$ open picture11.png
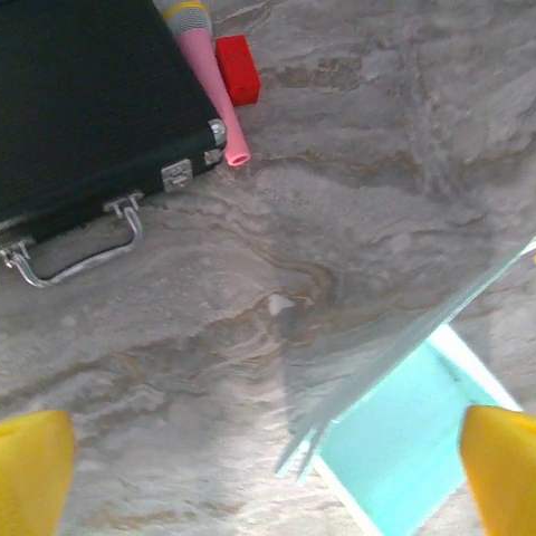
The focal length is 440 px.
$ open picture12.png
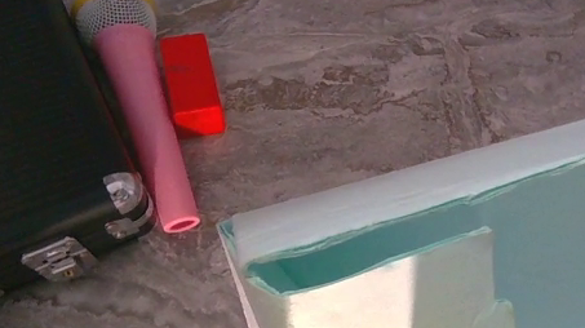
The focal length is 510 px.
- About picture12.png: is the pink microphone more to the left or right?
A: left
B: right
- A
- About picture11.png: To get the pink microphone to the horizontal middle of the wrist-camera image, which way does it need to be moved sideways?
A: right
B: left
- A
